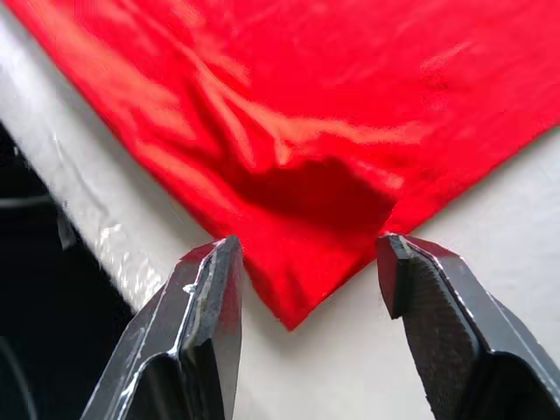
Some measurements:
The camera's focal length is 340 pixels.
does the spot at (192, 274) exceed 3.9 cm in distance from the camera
yes
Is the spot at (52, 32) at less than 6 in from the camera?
no
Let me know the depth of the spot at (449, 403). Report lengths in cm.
About 6.7 cm from the camera.
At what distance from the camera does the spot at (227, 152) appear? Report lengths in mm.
I'd estimate 149 mm.
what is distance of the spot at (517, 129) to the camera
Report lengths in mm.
Its depth is about 127 mm.
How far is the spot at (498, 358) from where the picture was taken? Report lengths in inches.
About 2.2 in from the camera.
